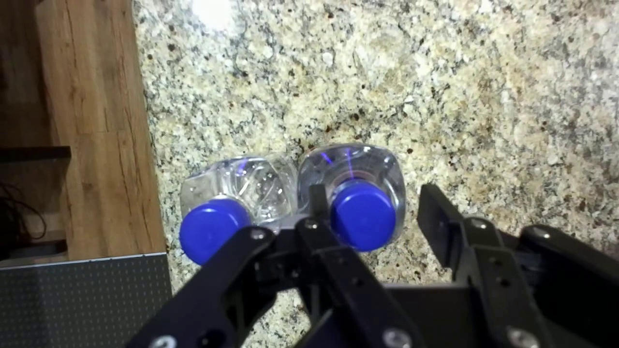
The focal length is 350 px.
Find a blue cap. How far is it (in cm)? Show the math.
Pixel: (215, 229)
Edge pixels: (182, 249), (239, 202)
Apparent span = sqrt((239 - 182)^2 + (249 - 202)^2) = 74 px
True span ≈ 3.3 cm
Distance from the camera = focal length * true span / apparent span = 350 * 3.3 / 74 = 15.6 cm
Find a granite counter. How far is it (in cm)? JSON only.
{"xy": [483, 97], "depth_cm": 32.7}
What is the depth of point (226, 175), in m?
0.196
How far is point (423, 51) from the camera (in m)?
0.324
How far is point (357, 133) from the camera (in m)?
0.332
